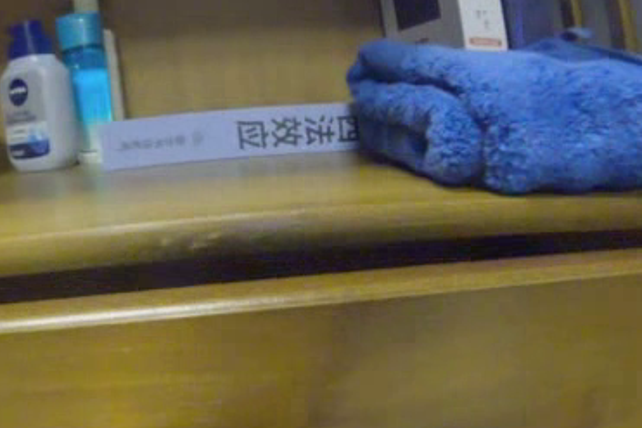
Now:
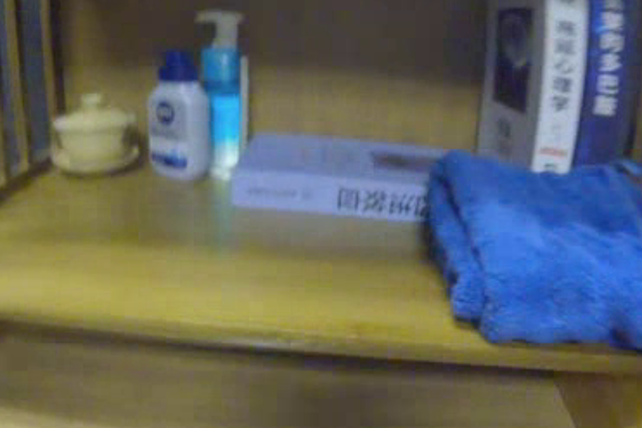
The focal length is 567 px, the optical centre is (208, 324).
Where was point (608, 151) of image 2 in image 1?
[546, 29]
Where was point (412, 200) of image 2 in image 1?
[333, 122]
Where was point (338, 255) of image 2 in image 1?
[249, 172]
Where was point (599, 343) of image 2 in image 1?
out of view
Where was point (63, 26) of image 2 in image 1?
out of view
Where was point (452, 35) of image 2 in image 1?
out of view
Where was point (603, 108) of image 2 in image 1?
out of view
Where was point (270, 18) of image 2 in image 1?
out of view
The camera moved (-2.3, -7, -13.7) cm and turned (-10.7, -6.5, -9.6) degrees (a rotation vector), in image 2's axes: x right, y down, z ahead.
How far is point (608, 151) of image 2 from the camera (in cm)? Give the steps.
Match in image 1: (546, 29)
Lens distortion: too large to triangulate
Depth by eye ≈ 34.3 cm
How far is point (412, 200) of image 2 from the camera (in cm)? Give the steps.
Match in image 1: (333, 122)
Lens distortion: too large to triangulate
Depth by eye ≈ 42.3 cm
